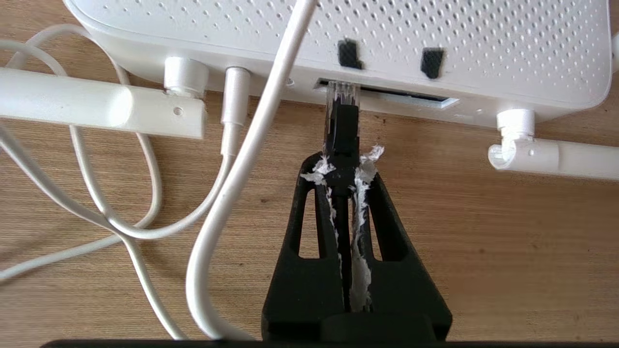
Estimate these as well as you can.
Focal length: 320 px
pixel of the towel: towel not visible
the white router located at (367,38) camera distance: 11.2 cm
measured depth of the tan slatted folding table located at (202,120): not in the image
